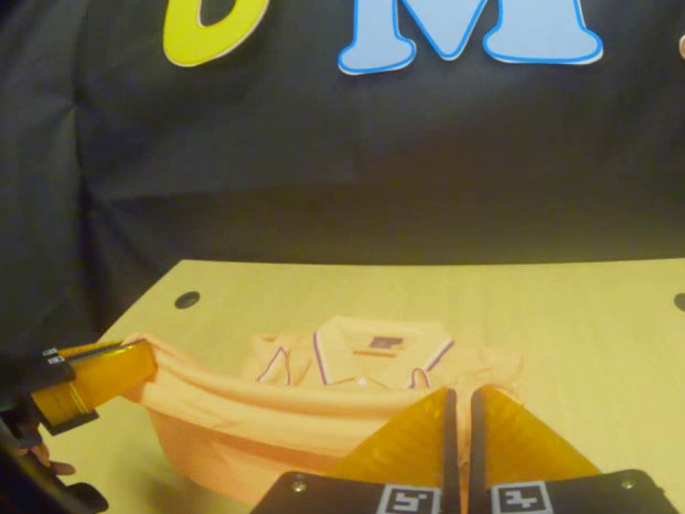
In the real scene, the spot at pixel x=263, y=323 and the spot at pixel x=517, y=82 are separated by 51.3 cm, point to point.
Of the spot at pixel x=517, y=82 and the spot at pixel x=263, y=323, the one sitting further away is the spot at pixel x=263, y=323.
Measured from the camera, the closer of the spot at pixel x=488, y=148 and the spot at pixel x=473, y=359 is the spot at pixel x=473, y=359.
The spot at pixel x=445, y=95 and the spot at pixel x=488, y=148 are 10.1 cm apart.
The distance separating the spot at pixel x=545, y=169 and the spot at pixel x=634, y=314 is roughly 26.6 cm.
